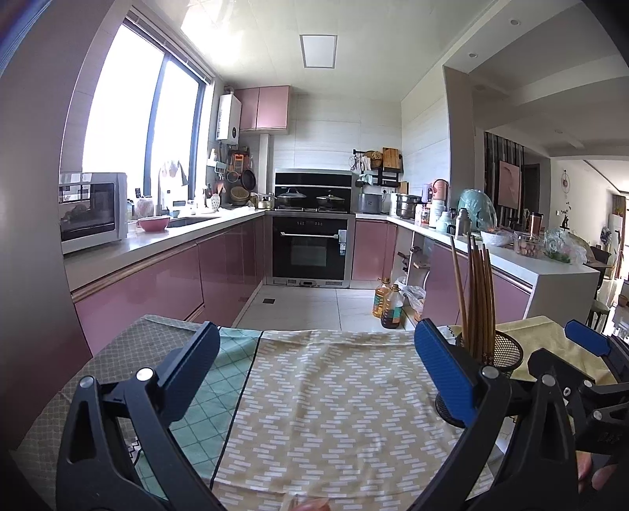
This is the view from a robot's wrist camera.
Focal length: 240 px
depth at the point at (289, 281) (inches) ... 101.4
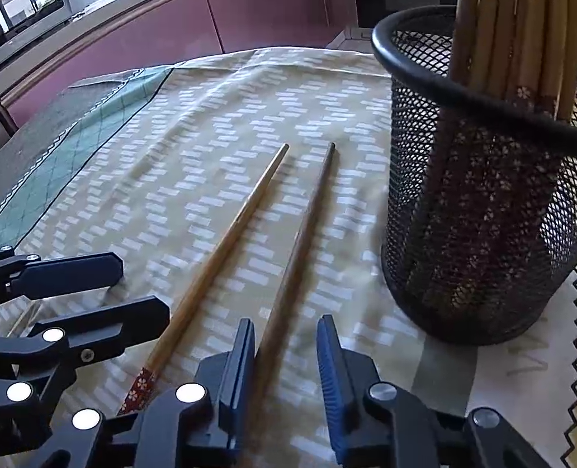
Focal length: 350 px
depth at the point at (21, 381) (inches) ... 2.7
